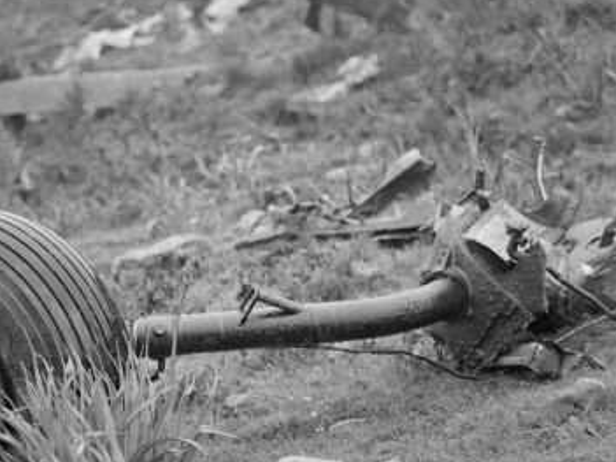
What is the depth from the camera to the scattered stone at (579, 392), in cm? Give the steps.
Edges: (558, 405), (600, 378)
True size across the view ≈ 16.2 cm
Size in pixels = √((600 − 558)² + (405 − 378)²) = 50 px
Focal length ≈ 1110 px
Depth = focal length × true size / size in pixels = 1110 × 16.2 / 50 = 359.6 cm
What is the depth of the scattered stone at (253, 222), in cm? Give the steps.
Edges: (239, 230), (264, 211)
True size across the view ≈ 19.5 cm
Size in pixels = √((264 − 239)² + (230 − 211)²) = 31 px
Depth = focal length × true size / size in pixels = 1110 × 19.5 / 31 = 698.2 cm
